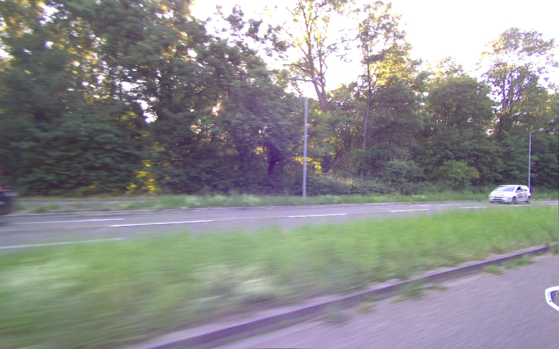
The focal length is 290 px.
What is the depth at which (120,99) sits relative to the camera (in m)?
15.7

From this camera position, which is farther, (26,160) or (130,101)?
(130,101)

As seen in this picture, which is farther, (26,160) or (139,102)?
(139,102)

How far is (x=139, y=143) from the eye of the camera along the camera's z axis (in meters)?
17.5

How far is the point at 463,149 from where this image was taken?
111 ft

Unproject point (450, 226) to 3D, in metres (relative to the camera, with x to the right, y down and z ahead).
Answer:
(3.77, 1.06, 6.39)

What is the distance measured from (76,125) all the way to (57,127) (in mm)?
1383

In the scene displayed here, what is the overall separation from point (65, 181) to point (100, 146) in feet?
8.31

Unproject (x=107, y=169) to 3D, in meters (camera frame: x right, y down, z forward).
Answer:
(-9.66, -0.36, 15.90)

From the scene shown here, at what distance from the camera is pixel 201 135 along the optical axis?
57.4 feet

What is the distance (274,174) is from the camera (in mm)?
21432

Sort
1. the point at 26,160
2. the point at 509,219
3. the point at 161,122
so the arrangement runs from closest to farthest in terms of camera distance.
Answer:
the point at 509,219, the point at 26,160, the point at 161,122

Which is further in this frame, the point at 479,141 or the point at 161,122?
the point at 479,141

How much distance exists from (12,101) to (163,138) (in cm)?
693

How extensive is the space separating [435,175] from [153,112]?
31.6m

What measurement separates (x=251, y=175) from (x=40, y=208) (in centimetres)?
1152

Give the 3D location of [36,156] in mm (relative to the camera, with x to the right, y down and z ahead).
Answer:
(-12281, -966, 14357)

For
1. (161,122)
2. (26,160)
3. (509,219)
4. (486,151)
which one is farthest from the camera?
(486,151)

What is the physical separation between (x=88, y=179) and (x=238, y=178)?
28.0 ft

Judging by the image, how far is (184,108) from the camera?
17601 millimetres

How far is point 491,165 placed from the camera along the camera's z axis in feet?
119

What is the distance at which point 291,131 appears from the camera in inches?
728

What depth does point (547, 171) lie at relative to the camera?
42452 mm
